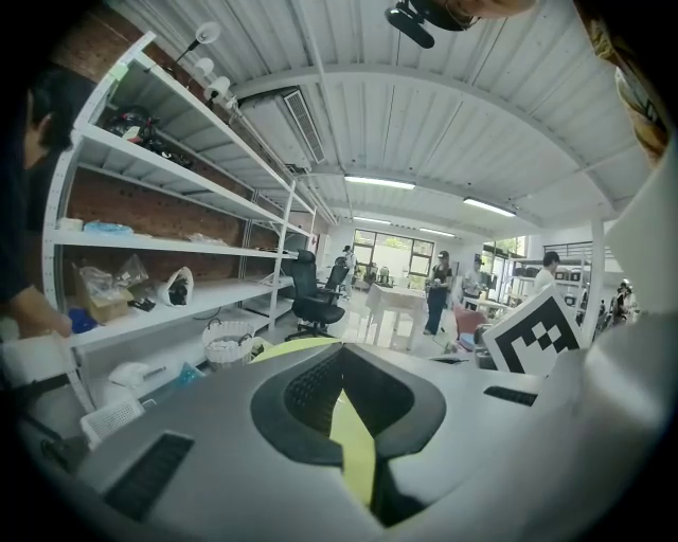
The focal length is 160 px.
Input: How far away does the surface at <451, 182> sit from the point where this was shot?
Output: I'd say 2.477 meters.
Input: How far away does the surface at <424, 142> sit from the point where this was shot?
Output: I'd say 1.749 meters.
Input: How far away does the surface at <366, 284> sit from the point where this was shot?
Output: I'd say 5.303 meters.
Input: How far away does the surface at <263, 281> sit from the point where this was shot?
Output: I'd say 2.038 meters.
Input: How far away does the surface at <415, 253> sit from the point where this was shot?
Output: I'd say 5.144 meters.
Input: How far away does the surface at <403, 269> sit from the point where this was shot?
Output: I'd say 5.152 meters.
